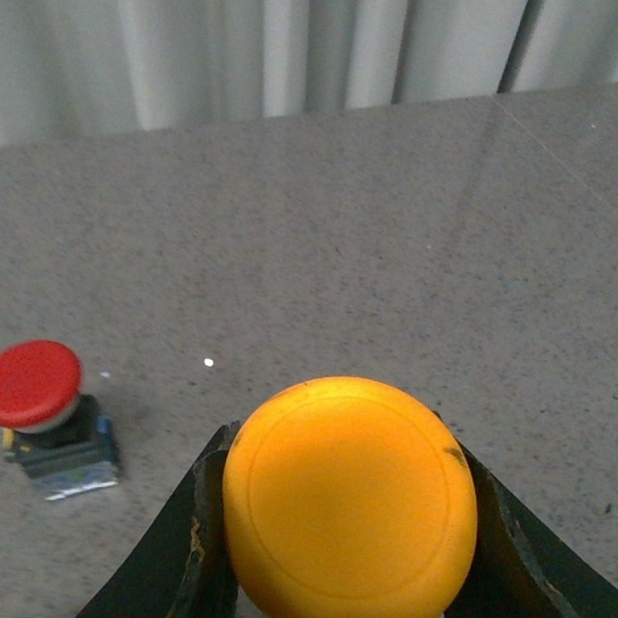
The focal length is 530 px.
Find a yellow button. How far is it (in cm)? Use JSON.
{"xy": [350, 492], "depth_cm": 7.5}
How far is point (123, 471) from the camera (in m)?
0.247
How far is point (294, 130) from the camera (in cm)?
47.6
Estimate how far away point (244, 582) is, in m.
0.074
